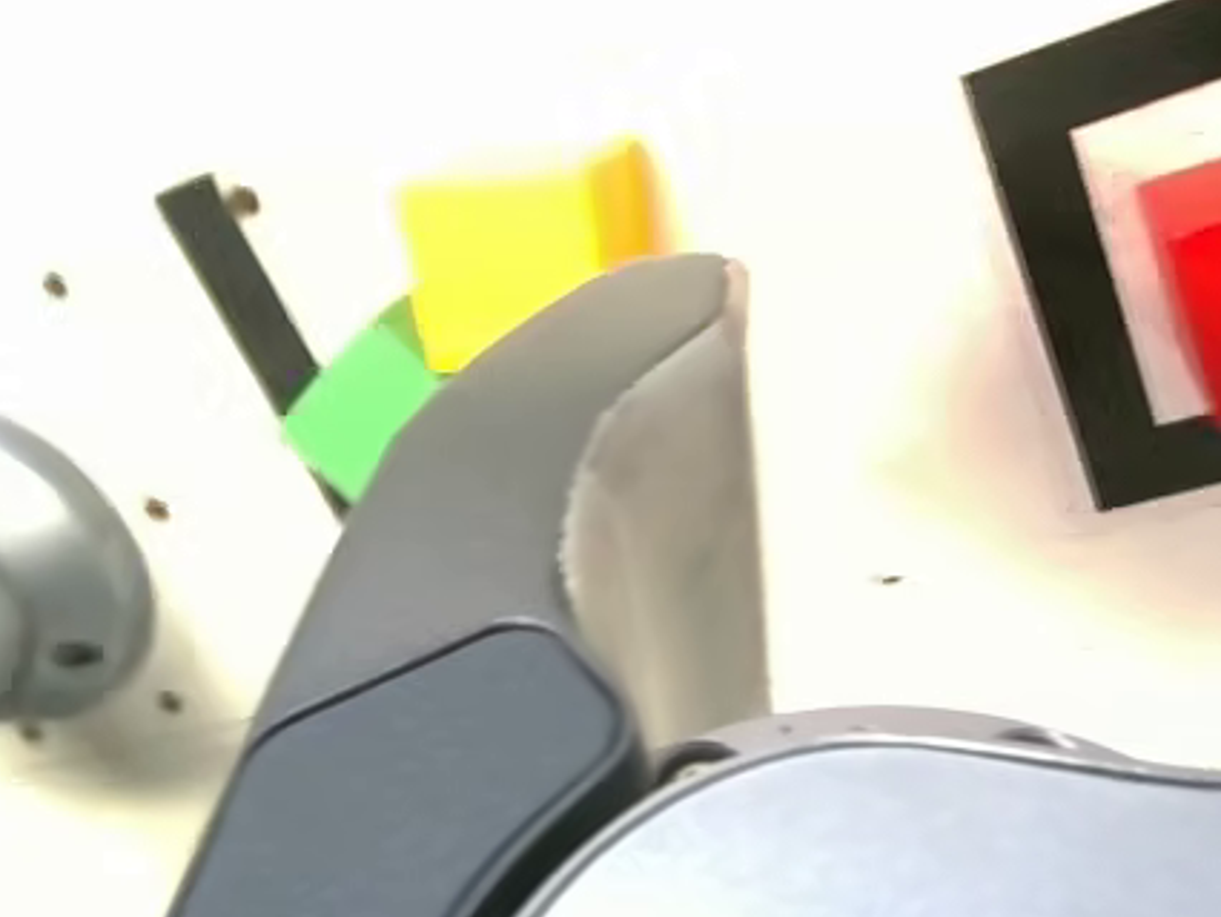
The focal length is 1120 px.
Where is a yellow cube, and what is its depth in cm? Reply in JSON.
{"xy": [511, 242], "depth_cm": 21.6}
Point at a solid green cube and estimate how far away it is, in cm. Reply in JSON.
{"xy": [353, 411], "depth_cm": 24.0}
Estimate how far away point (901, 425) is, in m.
0.262
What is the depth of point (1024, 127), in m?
0.231
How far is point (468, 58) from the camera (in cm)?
24.6
